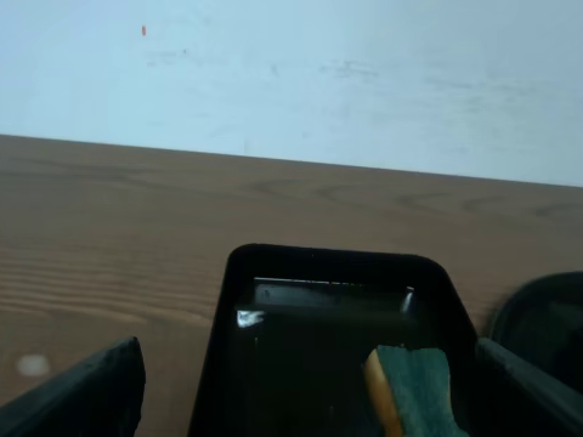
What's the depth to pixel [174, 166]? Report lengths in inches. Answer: It's roughly 21.8 inches from the lens.
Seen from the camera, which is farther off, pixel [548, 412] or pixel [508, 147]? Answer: Pixel [508, 147], I'd say.
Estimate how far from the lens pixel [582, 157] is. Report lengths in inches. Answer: That's 23.9 inches.
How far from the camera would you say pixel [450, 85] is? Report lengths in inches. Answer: It's roughly 21.6 inches from the lens.
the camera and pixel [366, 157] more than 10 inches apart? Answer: yes
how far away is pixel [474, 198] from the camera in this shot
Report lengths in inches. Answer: Looks like 21.8 inches.
